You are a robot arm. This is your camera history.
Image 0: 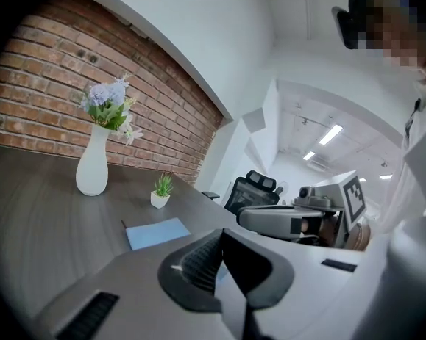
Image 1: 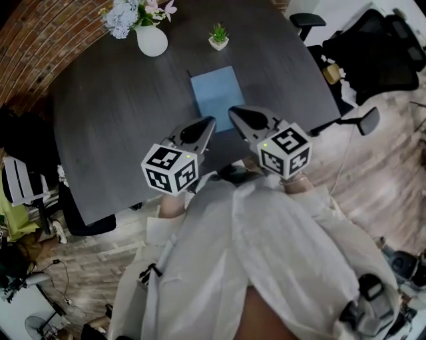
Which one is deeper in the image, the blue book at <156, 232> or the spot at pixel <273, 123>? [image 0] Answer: spot at pixel <273, 123>
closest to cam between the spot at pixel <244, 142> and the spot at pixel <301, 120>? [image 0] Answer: spot at pixel <244, 142>
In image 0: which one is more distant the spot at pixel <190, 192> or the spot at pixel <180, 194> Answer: spot at pixel <190, 192>
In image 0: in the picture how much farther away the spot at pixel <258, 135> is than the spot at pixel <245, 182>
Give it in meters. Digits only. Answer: 0.5
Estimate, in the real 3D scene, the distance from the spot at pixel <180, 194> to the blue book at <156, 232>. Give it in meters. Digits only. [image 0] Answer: 0.3
